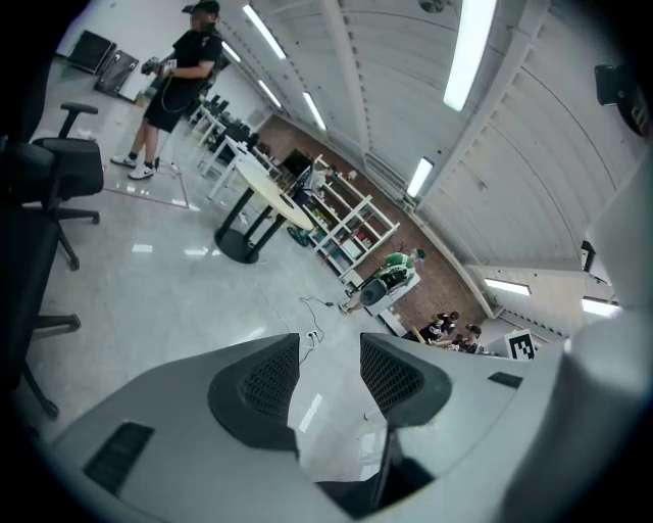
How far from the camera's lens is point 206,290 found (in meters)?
0.924

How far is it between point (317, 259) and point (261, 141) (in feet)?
19.996

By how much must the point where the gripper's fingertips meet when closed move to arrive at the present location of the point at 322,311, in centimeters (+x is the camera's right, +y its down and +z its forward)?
(-8.8, 63.4, 193.4)

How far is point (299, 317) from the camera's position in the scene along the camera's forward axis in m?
1.569

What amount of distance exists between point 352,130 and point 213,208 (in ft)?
12.036

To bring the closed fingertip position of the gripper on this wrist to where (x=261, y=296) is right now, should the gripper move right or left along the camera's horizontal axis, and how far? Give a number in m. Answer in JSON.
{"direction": "left", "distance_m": 0.638}

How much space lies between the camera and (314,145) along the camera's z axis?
4.714 meters

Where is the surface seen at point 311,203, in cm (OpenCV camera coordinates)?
(-51.2, -173.2, 442.1)

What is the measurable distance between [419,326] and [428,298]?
82.5cm

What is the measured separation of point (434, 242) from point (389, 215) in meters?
1.429

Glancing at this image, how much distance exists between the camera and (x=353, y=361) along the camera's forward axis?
1672mm

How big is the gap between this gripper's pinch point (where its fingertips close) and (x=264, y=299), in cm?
141.9

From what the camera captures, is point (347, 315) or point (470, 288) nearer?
point (347, 315)

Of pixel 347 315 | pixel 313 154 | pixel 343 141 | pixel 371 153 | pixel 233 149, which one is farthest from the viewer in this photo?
pixel 313 154

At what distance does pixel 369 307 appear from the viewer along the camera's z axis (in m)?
3.644

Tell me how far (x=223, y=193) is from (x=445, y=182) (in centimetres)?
378.8

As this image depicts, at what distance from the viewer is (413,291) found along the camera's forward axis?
3.849 meters

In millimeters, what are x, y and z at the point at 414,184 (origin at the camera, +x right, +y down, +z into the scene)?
(1561, -1397, 2394)

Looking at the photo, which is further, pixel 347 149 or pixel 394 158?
pixel 347 149

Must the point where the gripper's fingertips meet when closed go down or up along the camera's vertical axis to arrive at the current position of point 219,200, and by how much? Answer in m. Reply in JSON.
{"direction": "up", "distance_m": 0.937}

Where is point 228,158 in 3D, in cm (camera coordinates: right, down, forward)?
(-168.6, -171.7, 200.7)

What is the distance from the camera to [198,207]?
139.2cm

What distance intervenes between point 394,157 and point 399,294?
3.162 m

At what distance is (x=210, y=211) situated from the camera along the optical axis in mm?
1545

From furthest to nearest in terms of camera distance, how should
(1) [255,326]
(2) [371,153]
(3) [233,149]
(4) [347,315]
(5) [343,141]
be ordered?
(5) [343,141] > (2) [371,153] > (4) [347,315] > (3) [233,149] > (1) [255,326]

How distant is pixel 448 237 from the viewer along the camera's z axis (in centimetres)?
340.6

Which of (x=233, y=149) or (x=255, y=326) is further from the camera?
(x=233, y=149)
